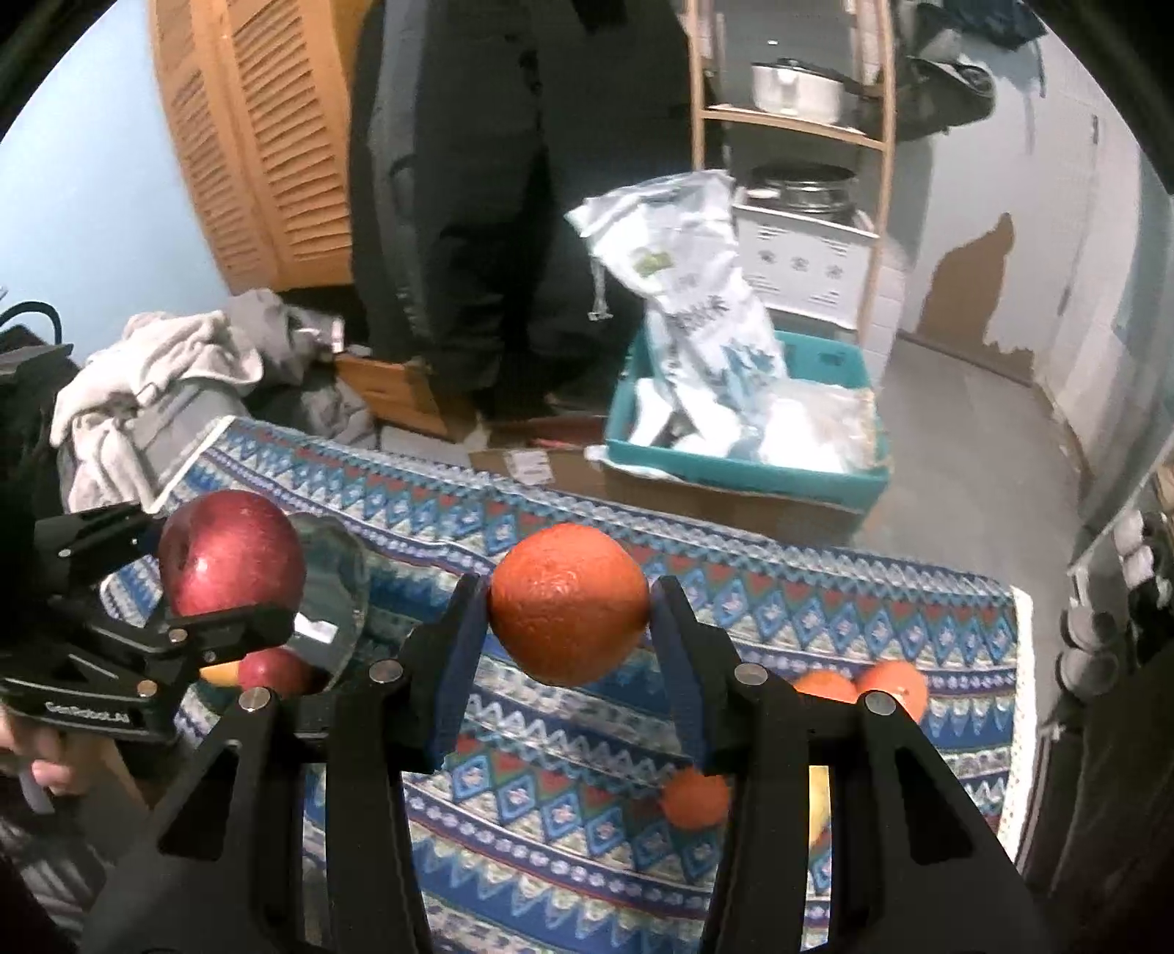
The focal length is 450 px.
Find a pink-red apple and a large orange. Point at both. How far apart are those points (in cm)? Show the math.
Pink-red apple: pixel (230, 551), depth ≈ 13.1 cm
Large orange: pixel (569, 597), depth ≈ 11.1 cm
Offset in the image plane ≈ 12.4 cm
Depth offset = 13.1 - 11.1 = 2.0 cm
Straight-line distance = √(offset in the image plane² + depth offset²) = √(12.4² + 2.0²) = 12.6 cm
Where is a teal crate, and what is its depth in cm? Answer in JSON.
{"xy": [813, 359], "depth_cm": 60.6}
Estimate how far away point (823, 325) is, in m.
0.608
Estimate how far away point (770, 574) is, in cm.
35.4
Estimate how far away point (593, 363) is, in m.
0.663
